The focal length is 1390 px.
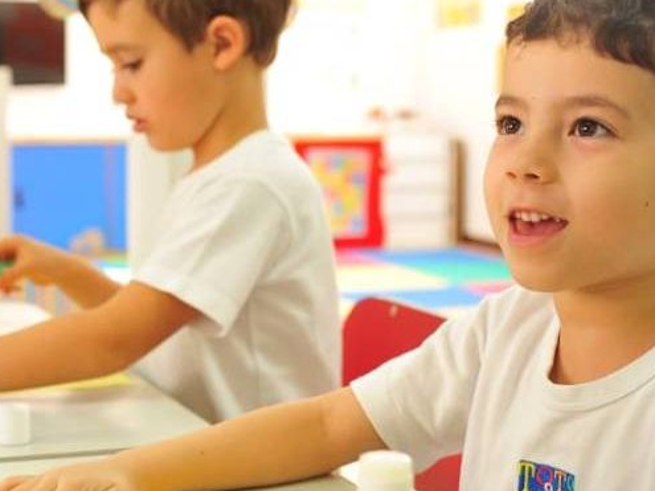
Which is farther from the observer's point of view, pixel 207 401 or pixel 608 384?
pixel 207 401

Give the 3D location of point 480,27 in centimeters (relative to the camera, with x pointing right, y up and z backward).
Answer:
(81, 115, -736)

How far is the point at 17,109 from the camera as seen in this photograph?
697 cm

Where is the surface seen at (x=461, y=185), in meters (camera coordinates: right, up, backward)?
(0.72, 0.32, -7.62)

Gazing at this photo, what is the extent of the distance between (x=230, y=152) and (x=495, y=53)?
5.89 metres

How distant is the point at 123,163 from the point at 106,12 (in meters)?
5.41

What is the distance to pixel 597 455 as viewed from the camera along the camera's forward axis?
853 millimetres

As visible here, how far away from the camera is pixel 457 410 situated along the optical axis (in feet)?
3.24

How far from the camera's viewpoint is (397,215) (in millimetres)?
7433

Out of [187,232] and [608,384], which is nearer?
[608,384]

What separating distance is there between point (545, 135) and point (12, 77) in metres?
6.25

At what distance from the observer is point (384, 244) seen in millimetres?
7417

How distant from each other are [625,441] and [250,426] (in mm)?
266

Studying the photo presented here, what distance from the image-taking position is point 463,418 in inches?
39.2

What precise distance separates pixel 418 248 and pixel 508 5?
4.44ft

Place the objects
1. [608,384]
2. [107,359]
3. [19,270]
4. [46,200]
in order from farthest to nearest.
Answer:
[46,200], [19,270], [107,359], [608,384]

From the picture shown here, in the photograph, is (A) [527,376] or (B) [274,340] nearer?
(A) [527,376]

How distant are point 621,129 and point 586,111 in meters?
0.02

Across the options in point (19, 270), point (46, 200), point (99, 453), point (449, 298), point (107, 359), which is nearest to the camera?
point (99, 453)

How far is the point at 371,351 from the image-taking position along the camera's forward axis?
4.86ft

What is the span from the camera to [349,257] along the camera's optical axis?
7.02 metres

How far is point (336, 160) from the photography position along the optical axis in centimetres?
720

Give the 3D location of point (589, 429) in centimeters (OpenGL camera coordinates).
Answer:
(16, -11, -86)
